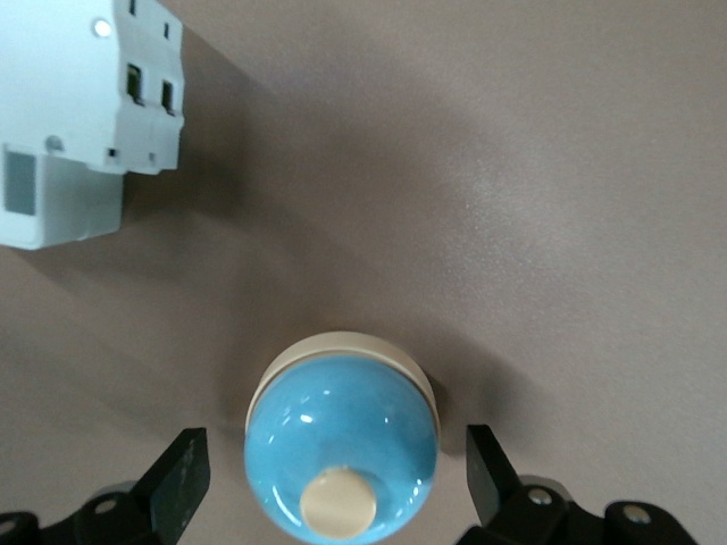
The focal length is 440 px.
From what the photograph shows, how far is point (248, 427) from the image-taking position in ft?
0.428

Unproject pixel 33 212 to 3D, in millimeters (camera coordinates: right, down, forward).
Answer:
(-79, -15, 103)

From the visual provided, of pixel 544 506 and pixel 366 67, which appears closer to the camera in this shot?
pixel 544 506

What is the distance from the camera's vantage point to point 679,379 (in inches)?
5.77

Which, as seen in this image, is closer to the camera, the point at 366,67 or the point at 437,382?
the point at 366,67

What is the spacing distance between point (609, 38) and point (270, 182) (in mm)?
107

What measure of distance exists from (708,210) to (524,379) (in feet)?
0.254

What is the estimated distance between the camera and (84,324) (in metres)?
0.145

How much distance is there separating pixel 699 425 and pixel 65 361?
21.8cm

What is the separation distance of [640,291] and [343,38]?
12.1 centimetres

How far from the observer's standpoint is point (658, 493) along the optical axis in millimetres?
156

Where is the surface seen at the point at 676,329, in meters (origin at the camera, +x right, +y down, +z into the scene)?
(0.102, 0.018, 0.143)

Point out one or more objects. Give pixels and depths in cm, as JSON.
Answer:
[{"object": "white circuit breaker", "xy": [80, 125], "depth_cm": 9.9}]

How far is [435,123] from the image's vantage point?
0.428ft

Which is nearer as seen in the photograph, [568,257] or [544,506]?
[544,506]

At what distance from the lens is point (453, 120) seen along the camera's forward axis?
0.427 ft

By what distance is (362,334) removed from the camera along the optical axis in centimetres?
14.5

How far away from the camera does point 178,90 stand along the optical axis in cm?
12.6
